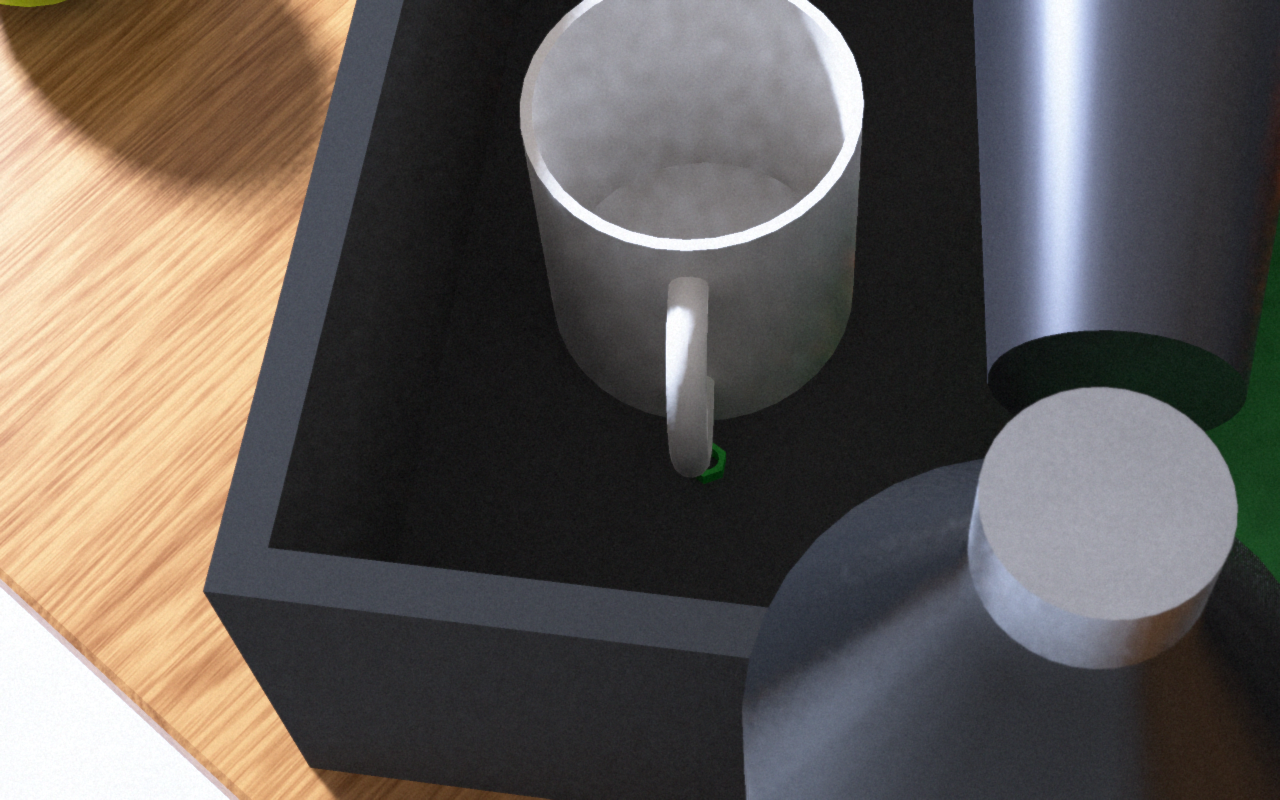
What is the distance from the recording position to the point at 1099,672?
266 millimetres

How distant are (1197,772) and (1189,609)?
39 millimetres

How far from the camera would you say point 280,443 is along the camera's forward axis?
1.586 ft

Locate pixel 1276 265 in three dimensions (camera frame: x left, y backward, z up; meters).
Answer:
(-0.170, -0.588, 0.036)

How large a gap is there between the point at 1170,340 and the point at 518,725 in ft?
0.57

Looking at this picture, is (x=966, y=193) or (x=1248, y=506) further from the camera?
(x=966, y=193)

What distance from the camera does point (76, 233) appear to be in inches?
25.79

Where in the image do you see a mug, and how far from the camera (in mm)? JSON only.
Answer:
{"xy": [692, 166], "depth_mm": 645}

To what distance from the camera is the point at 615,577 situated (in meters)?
0.59

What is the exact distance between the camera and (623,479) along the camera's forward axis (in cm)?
60.4

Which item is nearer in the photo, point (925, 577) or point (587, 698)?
point (925, 577)

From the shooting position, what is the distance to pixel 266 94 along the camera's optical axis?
675 millimetres

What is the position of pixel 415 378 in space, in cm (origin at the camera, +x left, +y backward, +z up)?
(6.1, -59.5, 0.6)

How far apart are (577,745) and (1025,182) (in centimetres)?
17.0

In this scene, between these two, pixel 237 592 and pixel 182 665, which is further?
pixel 182 665

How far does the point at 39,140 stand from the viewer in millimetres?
671

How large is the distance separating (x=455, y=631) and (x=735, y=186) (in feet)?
0.71

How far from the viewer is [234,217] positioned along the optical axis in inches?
25.77
